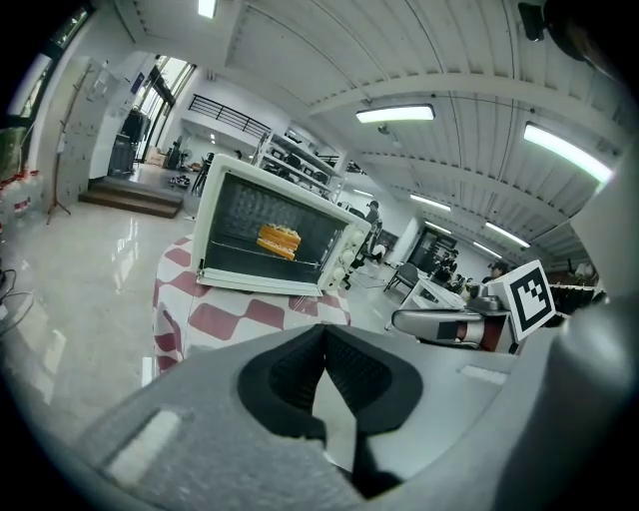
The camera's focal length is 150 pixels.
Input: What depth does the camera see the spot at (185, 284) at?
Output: 25.1cm
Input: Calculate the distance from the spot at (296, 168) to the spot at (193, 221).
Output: 199.6cm
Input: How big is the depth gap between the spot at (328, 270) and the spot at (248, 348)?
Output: 37.8cm
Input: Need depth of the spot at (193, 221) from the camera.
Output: 188.5cm
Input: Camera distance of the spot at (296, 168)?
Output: 261.6cm
